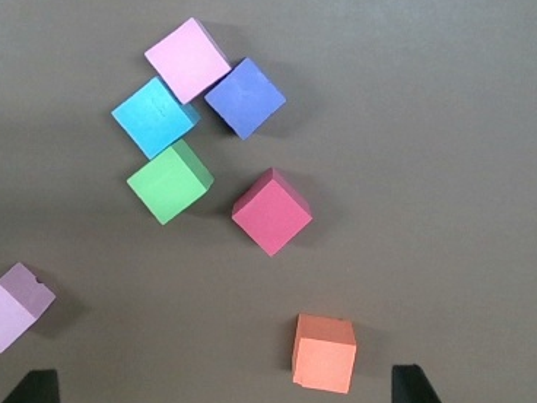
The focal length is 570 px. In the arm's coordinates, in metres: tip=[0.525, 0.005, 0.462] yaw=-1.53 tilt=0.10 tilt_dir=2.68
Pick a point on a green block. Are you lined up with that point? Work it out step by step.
Green block: pixel (175, 180)
Going straight down, the gripper lands at: (270, 137)
Gap right in the image ≈ -0.094 m
Gap up in the image ≈ -0.034 m
Image right, in the arm's axes = (cos(yaw), sin(yaw)) = (cos(-1.53), sin(-1.53)) = (0.041, -0.999)
Image up, in the arm's axes = (-sin(yaw), cos(yaw)) = (0.999, 0.041)
Move = gap right × image right + gap up × image up = -0.094 × (0.041, -0.999) + (-0.034) × (0.999, 0.041) = (-0.038, 0.093) m
Goal = tip + move = (0.525, 0.005) + (-0.038, 0.093) = (0.487, 0.098) m
Length of the move = √((-0.038)² + 0.093²) = 0.100 m
Lined up (within 0.02 m)? 0.100 ≥ 0.02, so no
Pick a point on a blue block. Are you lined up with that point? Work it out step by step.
Blue block: pixel (152, 116)
Going straight down, the gripper lands at: (270, 137)
Gap right in the image ≈ -0.116 m
Gap up in the image ≈ 0.032 m
Image right, in the arm's axes = (cos(yaw), sin(yaw)) = (cos(-1.53), sin(-1.53)) = (0.041, -0.999)
Image up, in the arm's axes = (-sin(yaw), cos(yaw)) = (0.999, 0.041)
Move = gap right × image right + gap up × image up = -0.116 × (0.041, -0.999) + 0.032 × (0.999, 0.041) = (0.027, 0.117) m
Goal = tip + move = (0.525, 0.005) + (0.027, 0.117) = (0.552, 0.122) m
Length of the move = √(0.027² + 0.117²) = 0.120 m
Lined up (within 0.02 m)? 0.120 ≥ 0.02, so no
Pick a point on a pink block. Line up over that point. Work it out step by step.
Pink block: pixel (188, 60)
Going straight down, the gripper lands at: (270, 137)
Gap right in the image ≈ -0.077 m
Gap up in the image ≈ 0.085 m
Image right, in the arm's axes = (cos(yaw), sin(yaw)) = (cos(-1.53), sin(-1.53)) = (0.041, -0.999)
Image up, in the arm's axes = (-sin(yaw), cos(yaw)) = (0.999, 0.041)
Move = gap right × image right + gap up × image up = -0.077 × (0.041, -0.999) + 0.085 × (0.999, 0.041) = (0.082, 0.080) m
Goal = tip + move = (0.525, 0.005) + (0.082, 0.080) = (0.607, 0.085) m
Length of the move = √(0.082² + 0.080²) = 0.115 m
Lined up already (within 0.02 m)? 0.115 ≥ 0.02, so no
